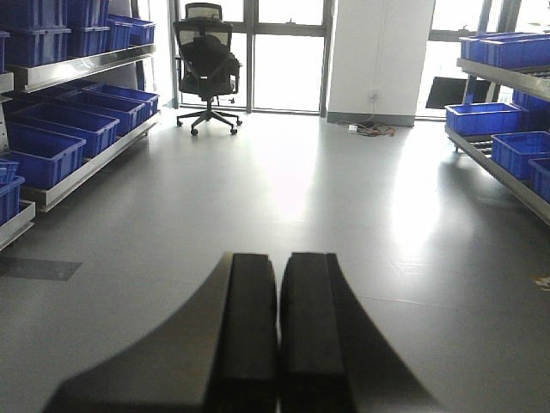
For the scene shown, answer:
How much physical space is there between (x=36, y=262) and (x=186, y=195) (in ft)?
3.051

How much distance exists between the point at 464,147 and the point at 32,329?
9.594ft

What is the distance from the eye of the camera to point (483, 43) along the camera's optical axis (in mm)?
2910

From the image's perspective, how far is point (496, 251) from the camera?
2.046 metres

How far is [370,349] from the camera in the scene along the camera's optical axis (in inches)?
3.14

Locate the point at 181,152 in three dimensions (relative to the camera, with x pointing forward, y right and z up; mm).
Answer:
(3339, -655, 269)

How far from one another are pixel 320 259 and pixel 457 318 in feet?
5.503

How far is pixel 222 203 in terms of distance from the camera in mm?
2464

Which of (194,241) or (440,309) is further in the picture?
(194,241)

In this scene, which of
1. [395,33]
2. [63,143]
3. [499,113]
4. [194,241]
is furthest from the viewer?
[395,33]

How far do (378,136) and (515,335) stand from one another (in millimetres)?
2731

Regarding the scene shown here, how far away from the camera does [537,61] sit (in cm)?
264.3

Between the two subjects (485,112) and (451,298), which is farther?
(485,112)

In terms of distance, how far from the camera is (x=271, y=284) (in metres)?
0.106

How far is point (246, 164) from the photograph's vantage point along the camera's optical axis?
3117 mm

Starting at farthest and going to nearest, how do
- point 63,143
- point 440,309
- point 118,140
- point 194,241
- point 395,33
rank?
point 395,33, point 118,140, point 63,143, point 194,241, point 440,309

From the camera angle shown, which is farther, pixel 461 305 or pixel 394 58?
pixel 394 58

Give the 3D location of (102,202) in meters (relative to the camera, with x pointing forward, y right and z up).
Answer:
(2.430, -0.926, -0.090)

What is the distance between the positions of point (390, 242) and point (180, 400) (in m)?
2.149

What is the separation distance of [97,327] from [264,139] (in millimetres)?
2540

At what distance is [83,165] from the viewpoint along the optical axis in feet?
7.572

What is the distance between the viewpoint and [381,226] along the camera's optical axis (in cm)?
225.3

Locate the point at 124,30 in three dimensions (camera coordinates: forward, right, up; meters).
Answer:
(2.775, -0.915, 1.016)
